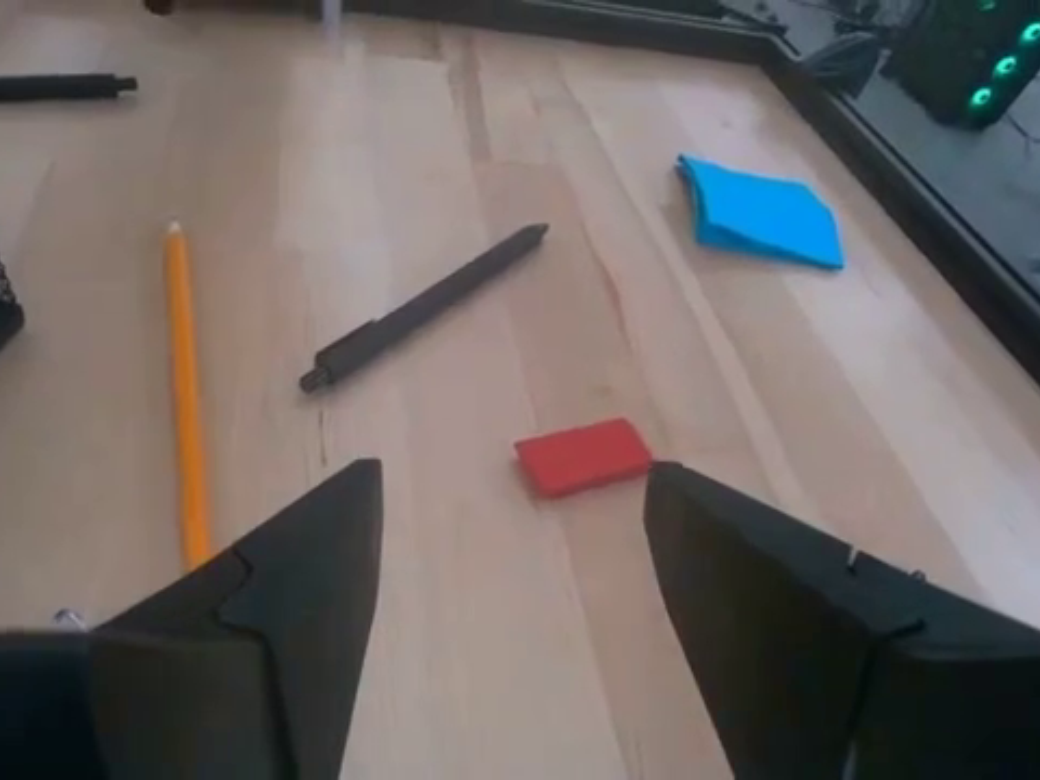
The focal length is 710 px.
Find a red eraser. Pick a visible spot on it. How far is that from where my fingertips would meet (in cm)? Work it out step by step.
Where the fingertips would meet: pixel (507, 509), depth ≈ 10.9 cm
Red eraser: pixel (577, 458), depth ≈ 23.2 cm
Forward = object depth - fingertip depth = 23.2 - 10.9 = 12.3 cm
Right of the fingertips ≈ 3.5 cm
Down from the fingertips ≈ 0.4 cm
Distance = √(forward² + right² + down²) = √(12.3² + 3.5² + 0.4²) = 12.8 cm
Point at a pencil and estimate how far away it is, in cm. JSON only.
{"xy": [191, 458], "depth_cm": 20.9}
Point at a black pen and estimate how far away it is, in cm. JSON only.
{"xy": [380, 334], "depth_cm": 25.3}
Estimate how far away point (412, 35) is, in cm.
43.8
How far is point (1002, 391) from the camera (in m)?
0.30
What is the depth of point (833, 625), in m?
0.07
